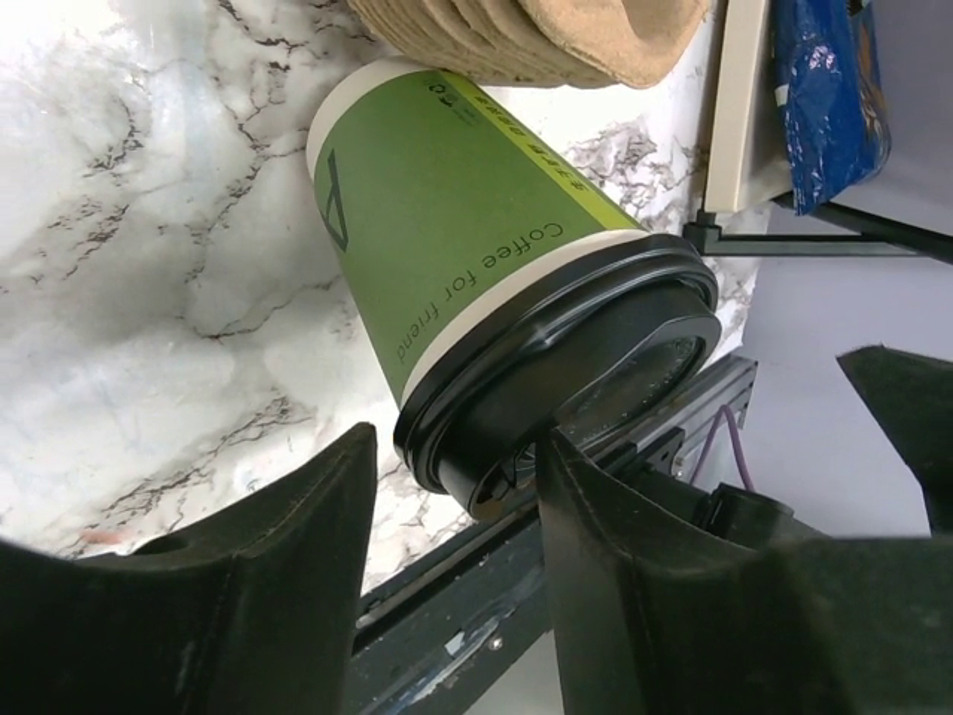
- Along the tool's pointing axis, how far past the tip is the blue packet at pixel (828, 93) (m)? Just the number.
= 0.290
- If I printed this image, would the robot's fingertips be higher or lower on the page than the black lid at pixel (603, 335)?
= Lower
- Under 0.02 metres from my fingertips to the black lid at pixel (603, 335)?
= No
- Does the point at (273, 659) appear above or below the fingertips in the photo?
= Below
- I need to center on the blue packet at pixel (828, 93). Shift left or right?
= right
